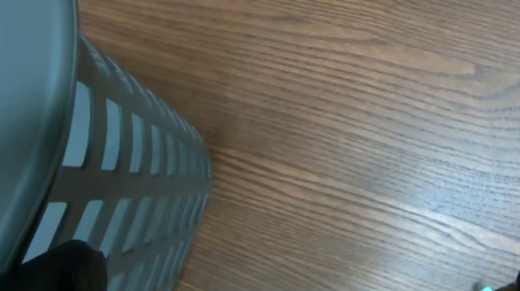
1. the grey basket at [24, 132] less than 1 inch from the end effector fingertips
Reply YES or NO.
NO
